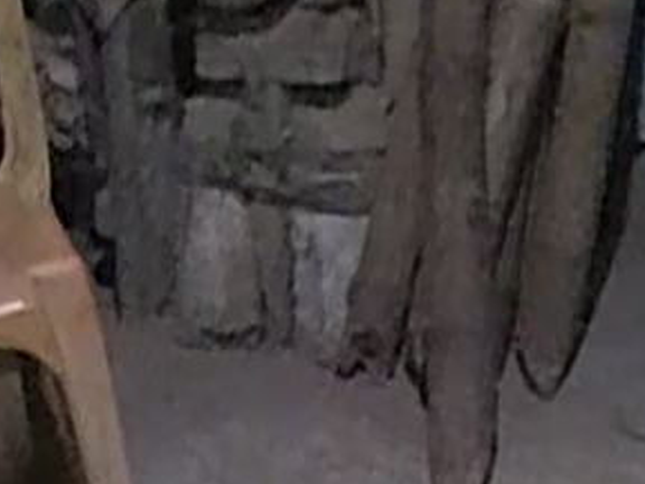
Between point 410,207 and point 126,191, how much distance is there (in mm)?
371

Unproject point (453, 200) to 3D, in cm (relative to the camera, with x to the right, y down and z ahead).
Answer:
(13.9, -4.4, 171.8)

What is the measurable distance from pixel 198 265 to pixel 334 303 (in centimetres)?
19.3

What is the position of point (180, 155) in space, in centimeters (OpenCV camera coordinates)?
(-16.5, -10.0, 184.8)

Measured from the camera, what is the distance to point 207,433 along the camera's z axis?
182.2cm

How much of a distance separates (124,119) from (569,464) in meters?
0.681

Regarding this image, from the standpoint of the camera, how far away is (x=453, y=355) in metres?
1.705

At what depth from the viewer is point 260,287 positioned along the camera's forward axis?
1.841 m

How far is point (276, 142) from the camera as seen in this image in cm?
177.3

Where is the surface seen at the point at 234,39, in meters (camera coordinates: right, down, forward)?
(-0.096, -0.220, 1.737)

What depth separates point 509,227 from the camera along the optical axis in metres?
1.718

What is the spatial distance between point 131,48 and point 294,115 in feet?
0.746

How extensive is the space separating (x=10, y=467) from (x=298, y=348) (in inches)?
13.74

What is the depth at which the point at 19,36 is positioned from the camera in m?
1.463

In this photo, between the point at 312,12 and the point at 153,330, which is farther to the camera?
the point at 153,330

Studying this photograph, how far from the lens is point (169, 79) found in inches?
72.46

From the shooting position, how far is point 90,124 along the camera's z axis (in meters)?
1.910

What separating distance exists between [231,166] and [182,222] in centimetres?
11.6

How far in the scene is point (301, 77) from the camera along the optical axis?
67.75 inches
